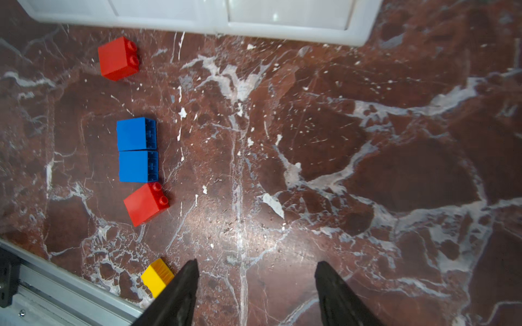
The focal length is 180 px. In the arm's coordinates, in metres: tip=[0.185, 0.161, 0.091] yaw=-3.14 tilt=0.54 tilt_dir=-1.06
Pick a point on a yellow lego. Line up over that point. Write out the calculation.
Yellow lego: at (156, 276)
Where the gripper would land: (277, 220)
Offset right in the picture ≈ -0.124 m
Offset up in the picture ≈ -0.061 m
Picture right, in the arm's axes = (cos(yaw), sin(yaw)) = (cos(-3.14), sin(-3.14)) = (-1.000, -0.002)
Picture up, in the arm's axes = (-sin(yaw), cos(yaw)) = (0.002, -1.000)
Move = offset right × picture right + offset up × picture up = -0.124 × (-1.000, -0.002) + (-0.061) × (0.002, -1.000) = (0.124, 0.061) m
New position = tip + move = (0.185, 0.161) + (0.124, 0.061) = (0.309, 0.222) m
Length of the move = √(0.124² + 0.061²) = 0.138 m
Lined up before moving (within 0.02 m)? 0.138 ≥ 0.02, so no
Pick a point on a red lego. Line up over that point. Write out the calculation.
Red lego: at (117, 53)
Where the gripper would land: (277, 220)
Offset right in the picture ≈ -0.175 m
Offset up in the picture ≈ 0.164 m
Picture right, in the arm's axes = (cos(yaw), sin(yaw)) = (cos(-3.14), sin(-3.14)) = (-1.000, -0.002)
Picture up, in the arm's axes = (-sin(yaw), cos(yaw)) = (0.002, -1.000)
Move = offset right × picture right + offset up × picture up = -0.175 × (-1.000, -0.002) + 0.164 × (0.002, -1.000) = (0.175, -0.164) m
New position = tip + move = (0.185, 0.161) + (0.175, -0.164) = (0.360, -0.003) m
Length of the move = √(0.175² + (-0.164)²) = 0.240 m
Lined up before moving (within 0.02 m)? 0.240 ≥ 0.02, so no
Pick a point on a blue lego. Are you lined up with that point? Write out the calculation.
Blue lego: at (134, 130)
Where the gripper would land: (277, 220)
Offset right in the picture ≈ -0.151 m
Offset up in the picture ≈ 0.083 m
Picture right, in the arm's axes = (cos(yaw), sin(yaw)) = (cos(-3.14), sin(-3.14)) = (-1.000, -0.002)
Picture up, in the arm's axes = (-sin(yaw), cos(yaw)) = (0.002, -1.000)
Move = offset right × picture right + offset up × picture up = -0.151 × (-1.000, -0.002) + 0.083 × (0.002, -1.000) = (0.151, -0.083) m
New position = tip + move = (0.185, 0.161) + (0.151, -0.083) = (0.336, 0.078) m
Length of the move = √(0.151² + (-0.083)²) = 0.172 m
Lined up (within 0.02 m)? 0.172 ≥ 0.02, so no
